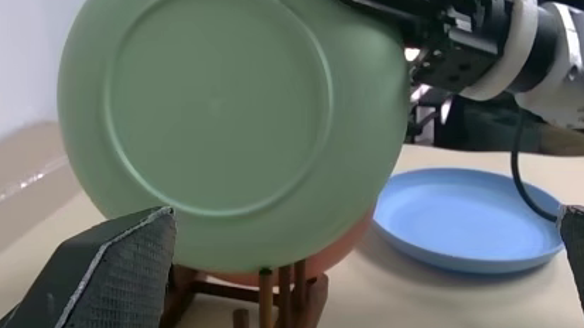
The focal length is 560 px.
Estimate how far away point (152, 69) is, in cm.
27.3
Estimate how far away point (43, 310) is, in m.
0.064
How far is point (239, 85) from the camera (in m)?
0.270
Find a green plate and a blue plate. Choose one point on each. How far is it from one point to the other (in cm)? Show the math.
Green plate: at (229, 96), depth ~ 27.2 cm
Blue plate: at (456, 219), depth ~ 55.8 cm
Gap across the image ~ 19.8 cm
Depth gap = 55.8 - 27.2 = 28.6 cm
Straight-line distance = sqrt(gap across the image**2 + depth gap**2) = sqrt(19.8**2 + 28.6**2) = 34.8 cm
